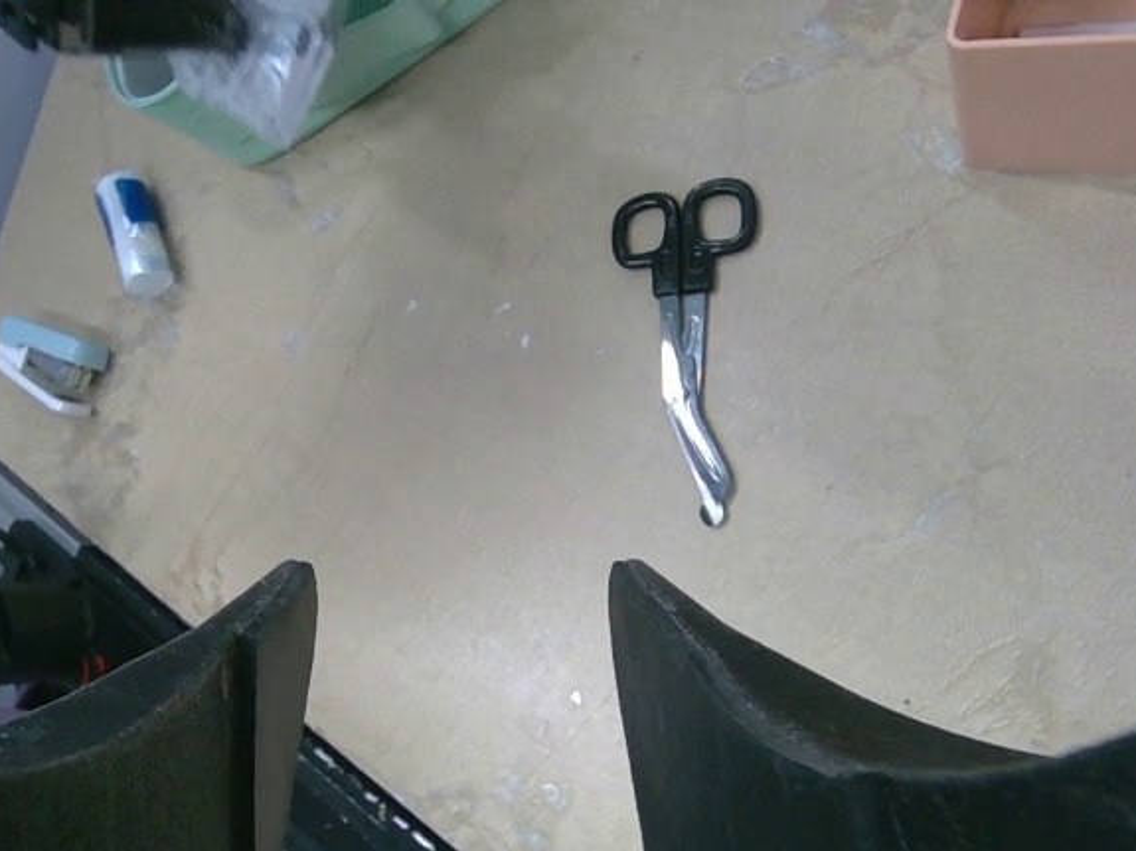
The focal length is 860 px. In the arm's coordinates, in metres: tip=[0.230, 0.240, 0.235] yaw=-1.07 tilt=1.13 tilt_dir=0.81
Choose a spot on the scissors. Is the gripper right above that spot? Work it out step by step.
Scissors: pixel (684, 257)
Where the gripper would land: (778, 592)
Gap right in the image: about -0.029 m
Gap up in the image: about 0.141 m
Image right, in the arm's axes = (cos(yaw), sin(yaw)) = (cos(-1.07), sin(-1.07)) = (0.480, -0.877)
Image up, in the arm's axes = (-sin(yaw), cos(yaw)) = (0.877, 0.480)
Move = gap right * image right + gap up * image up = -0.029 * (0.480, -0.877) + 0.141 * (0.877, 0.480) = (0.110, 0.093) m
Target = tip + move = (0.230, 0.240) + (0.110, 0.093) = (0.340, 0.333) m
Length of the move = sqrt(0.110^2 + 0.093^2) = 0.144 m
Lined up (within 0.02 m)? 0.144 >= 0.02, so no
